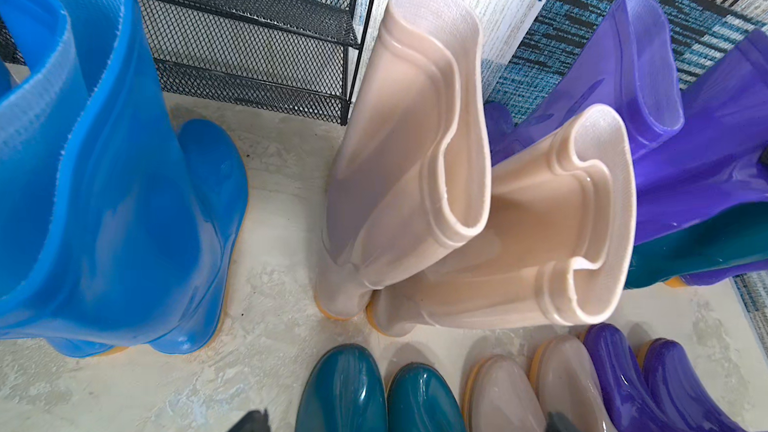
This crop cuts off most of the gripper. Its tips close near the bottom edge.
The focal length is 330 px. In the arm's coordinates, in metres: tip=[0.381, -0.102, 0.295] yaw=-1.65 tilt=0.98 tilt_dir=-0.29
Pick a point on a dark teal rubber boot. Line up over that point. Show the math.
Dark teal rubber boot: at (341, 415)
Where the gripper would land: (331, 428)
Offset right in the picture ≈ 0.008 m
Offset up in the picture ≈ 0.010 m
Picture right, in the arm's axes = (cos(yaw), sin(yaw)) = (cos(-1.65), sin(-1.65)) = (-0.079, -0.997)
Picture up, in the arm's axes = (-sin(yaw), cos(yaw)) = (0.997, -0.079)
Move = offset right × picture right + offset up × picture up = 0.008 × (-0.079, -0.997) + 0.010 × (0.997, -0.079) = (0.009, -0.009) m
Target = tip + move = (0.381, -0.102) + (0.009, -0.009) = (0.390, -0.111) m
Length of the move = √(0.009² + (-0.009)²) = 0.013 m
Lined up before moving (within 0.02 m)? 0.013 < 0.02, so yes
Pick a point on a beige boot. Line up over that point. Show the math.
Beige boot: at (410, 175)
Where the gripper would land: (331, 428)
Offset right in the picture ≈ 0.011 m
Offset up in the picture ≈ 0.113 m
Picture right, in the arm's axes = (cos(yaw), sin(yaw)) = (cos(-1.65), sin(-1.65)) = (-0.079, -0.997)
Picture up, in the arm's axes = (-sin(yaw), cos(yaw)) = (0.997, -0.079)
Move = offset right × picture right + offset up × picture up = 0.011 × (-0.079, -0.997) + 0.113 × (0.997, -0.079) = (0.112, -0.020) m
Target = tip + move = (0.381, -0.102) + (0.112, -0.020) = (0.493, -0.122) m
Length of the move = √(0.112² + (-0.020)²) = 0.114 m
Lined up before moving (within 0.02 m)? 0.114 ≥ 0.02, so no
